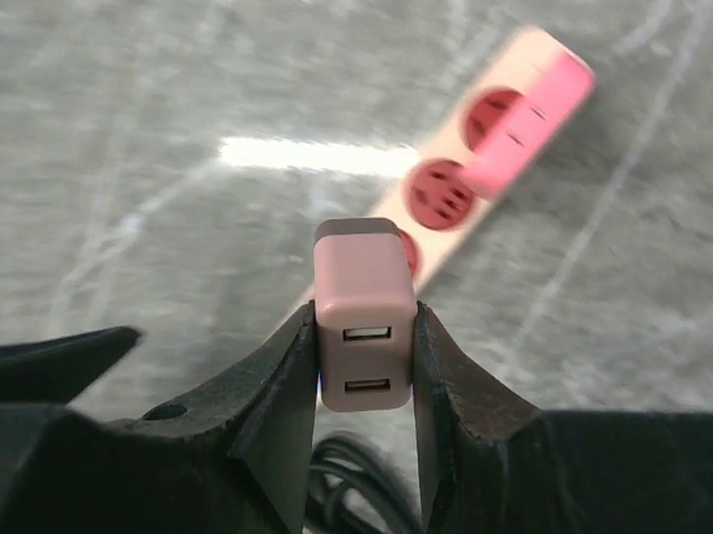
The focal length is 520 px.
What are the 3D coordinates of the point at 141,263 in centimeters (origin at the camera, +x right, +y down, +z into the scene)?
(-14.4, -0.3, 35.3)

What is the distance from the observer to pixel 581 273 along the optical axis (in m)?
0.272

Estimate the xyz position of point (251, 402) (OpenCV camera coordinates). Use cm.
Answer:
(-1.6, 2.1, 8.1)

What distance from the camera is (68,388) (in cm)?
25.7

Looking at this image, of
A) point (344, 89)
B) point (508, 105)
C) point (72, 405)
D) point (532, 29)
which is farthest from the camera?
point (72, 405)

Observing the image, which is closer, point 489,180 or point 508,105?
point 489,180

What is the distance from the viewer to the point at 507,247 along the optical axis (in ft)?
0.926

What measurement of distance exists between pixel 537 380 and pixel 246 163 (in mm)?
217

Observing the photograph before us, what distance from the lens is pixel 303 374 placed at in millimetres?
96

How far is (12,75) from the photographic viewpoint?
372 millimetres

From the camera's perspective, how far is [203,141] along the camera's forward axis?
332mm

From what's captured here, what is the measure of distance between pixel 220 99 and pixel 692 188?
27.7 cm

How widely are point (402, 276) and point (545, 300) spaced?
0.171m

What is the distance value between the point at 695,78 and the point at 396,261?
8.46 inches

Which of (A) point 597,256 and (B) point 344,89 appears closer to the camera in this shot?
(A) point 597,256

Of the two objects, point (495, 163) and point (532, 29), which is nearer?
point (495, 163)

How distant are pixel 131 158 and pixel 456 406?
33.0 cm

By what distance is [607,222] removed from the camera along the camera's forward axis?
26.6 cm

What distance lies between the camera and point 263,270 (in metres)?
0.327

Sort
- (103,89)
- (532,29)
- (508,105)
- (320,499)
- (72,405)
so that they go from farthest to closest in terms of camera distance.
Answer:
1. (72,405)
2. (103,89)
3. (532,29)
4. (508,105)
5. (320,499)

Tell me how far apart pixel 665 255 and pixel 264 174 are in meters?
0.233

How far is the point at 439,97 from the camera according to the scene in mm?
286

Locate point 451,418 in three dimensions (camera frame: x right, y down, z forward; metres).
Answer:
(0.006, 0.010, 0.034)
